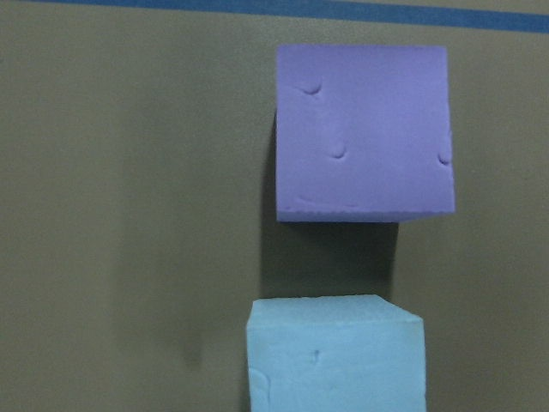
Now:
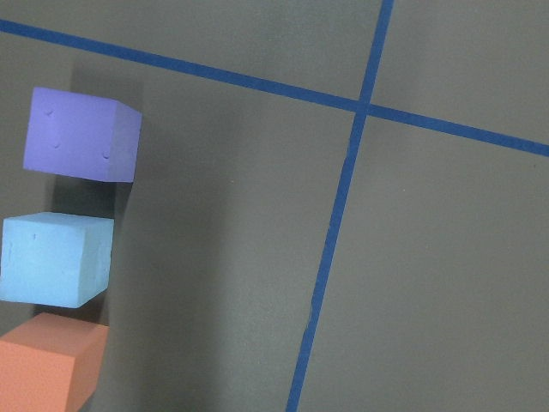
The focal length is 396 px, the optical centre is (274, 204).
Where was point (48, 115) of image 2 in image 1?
[313, 95]
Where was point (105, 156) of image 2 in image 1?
[444, 159]
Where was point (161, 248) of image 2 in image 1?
[469, 336]
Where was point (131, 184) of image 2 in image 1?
[396, 227]
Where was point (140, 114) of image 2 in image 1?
hidden
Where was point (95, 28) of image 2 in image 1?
out of view
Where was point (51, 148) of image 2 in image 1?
[328, 159]
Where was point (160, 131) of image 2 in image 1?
hidden
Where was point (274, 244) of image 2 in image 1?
out of view
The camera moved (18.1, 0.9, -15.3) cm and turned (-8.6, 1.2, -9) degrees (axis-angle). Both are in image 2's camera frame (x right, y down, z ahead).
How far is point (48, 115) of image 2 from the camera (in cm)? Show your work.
In image 1: (313, 95)
Lens distortion: small
Without the rotation = (313, 95) rotated by (8.6, -1.2, 9) degrees = (329, 36)
Parallax in x = 329 - 48 = 281 px
Pixels from centre = 329 - 274 = 55 px
Depth = (focal length × move right - pixels from centre × move ahead) / parallax = (396 × 18.1 - 55 × (-15.3)) / 281 = (7167.6 - (-841.5)) / 281 = 8009.1 / 281 = 28.5 cm
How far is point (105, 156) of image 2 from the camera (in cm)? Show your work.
In image 1: (444, 159)
Lens distortion: small
Without the rotation = (444, 159) rotated by (8.6, -1.2, 9) degrees = (448, 126)
Parallax in x = 448 - 105 = 343 px
Pixels from centre = 448 - 274 = 174 px
Depth = (focal length × move right - pixels from centre × move ahead) / parallax = (396 × 18.1 - 174 × (-15.3)) / 343 = (7167.6 - (-2662.2)) / 343 = 9829.8 / 343 = 28.7 cm
